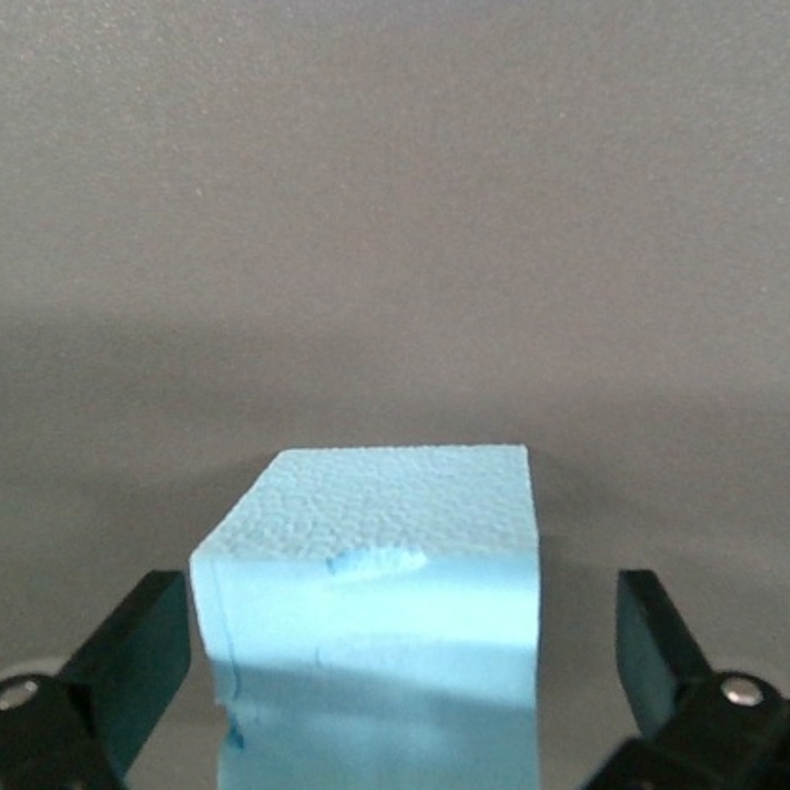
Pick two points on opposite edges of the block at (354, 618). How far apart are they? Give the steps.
Actual size ≈ 5.5 cm
Edge pixels: (198, 618), (538, 618)
Size in pixels = 538 - 198 = 340 px
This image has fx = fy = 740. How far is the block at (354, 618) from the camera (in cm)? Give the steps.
Distance from the camera = focal length · actual size / size in pixels = 740 · 5.5 / 340 = 12.0 cm
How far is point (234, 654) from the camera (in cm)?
12.0
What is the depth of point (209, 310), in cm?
16.9
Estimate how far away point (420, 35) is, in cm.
15.8
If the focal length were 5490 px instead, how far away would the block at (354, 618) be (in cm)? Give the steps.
Distance from the camera = focal length · actual size / size in pixels = 5490 · 5.5 / 340 = 88.8 cm
